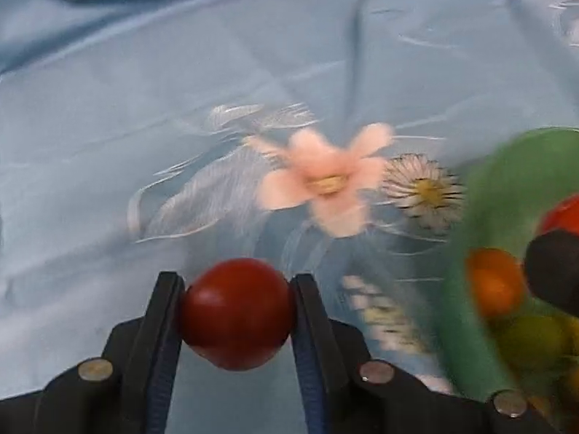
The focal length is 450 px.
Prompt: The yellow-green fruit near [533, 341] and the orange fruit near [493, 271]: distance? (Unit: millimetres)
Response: Around 46mm.

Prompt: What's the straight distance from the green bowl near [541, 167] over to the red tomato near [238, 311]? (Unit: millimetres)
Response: Around 227mm.

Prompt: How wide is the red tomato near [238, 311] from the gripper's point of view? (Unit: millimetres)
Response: Around 27mm.

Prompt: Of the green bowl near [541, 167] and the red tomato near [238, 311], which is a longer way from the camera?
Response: The green bowl.

